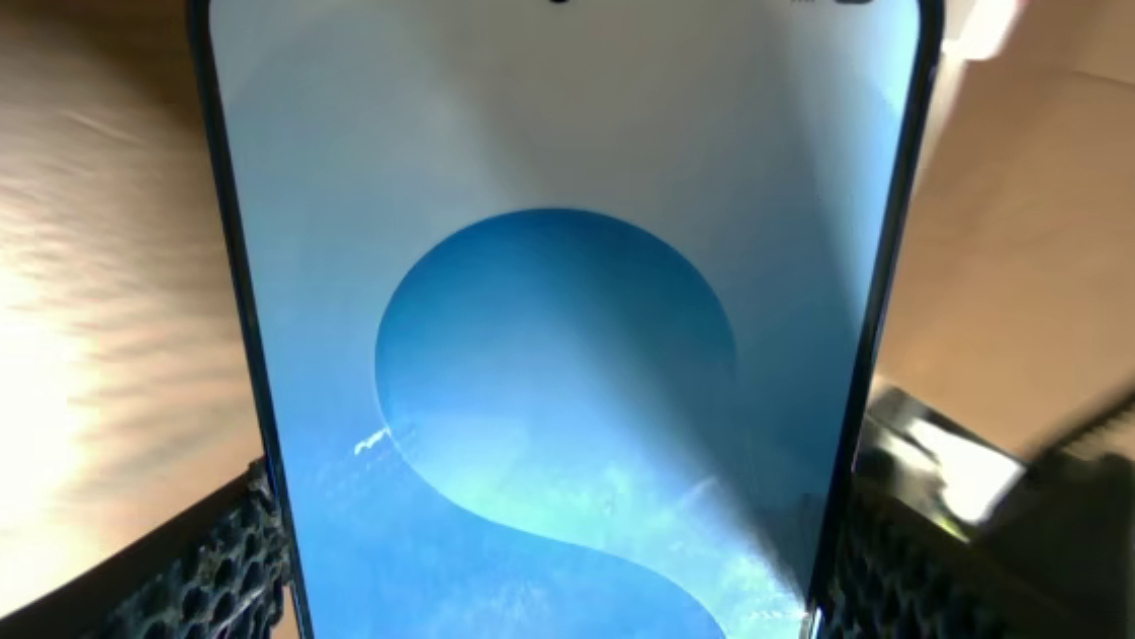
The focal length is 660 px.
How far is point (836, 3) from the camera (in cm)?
6.5
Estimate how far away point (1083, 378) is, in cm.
73.7
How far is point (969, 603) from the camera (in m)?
0.061
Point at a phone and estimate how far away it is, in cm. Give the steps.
Position in the image: (564, 128)
Opposite edges: (236, 281), (888, 281)
Size in pixels = 888 - 236 = 652 px
Physical size ~ 7.6 cm
Depth = focal length * physical size / size in pixels = 660 * 7.6 / 652 = 7.7 cm
